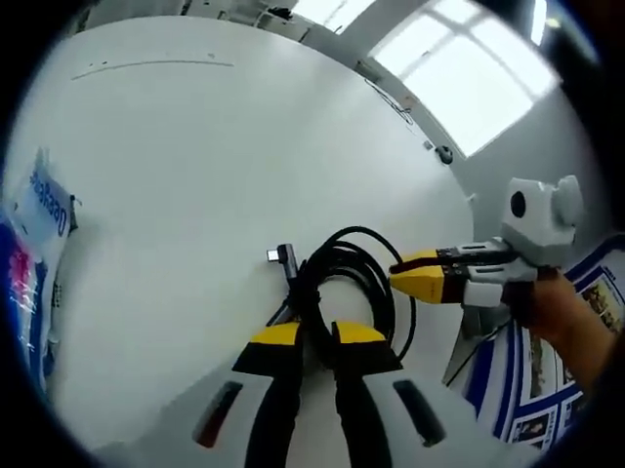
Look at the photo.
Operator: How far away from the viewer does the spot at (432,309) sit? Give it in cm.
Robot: 23.7 cm
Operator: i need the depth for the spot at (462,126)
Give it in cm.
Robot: 149.4 cm
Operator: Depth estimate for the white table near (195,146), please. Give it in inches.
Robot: 5.5 in
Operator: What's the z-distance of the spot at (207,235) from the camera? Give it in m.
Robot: 0.119 m
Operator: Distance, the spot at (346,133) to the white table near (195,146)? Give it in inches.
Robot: 10.1 in
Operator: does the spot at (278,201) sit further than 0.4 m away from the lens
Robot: no
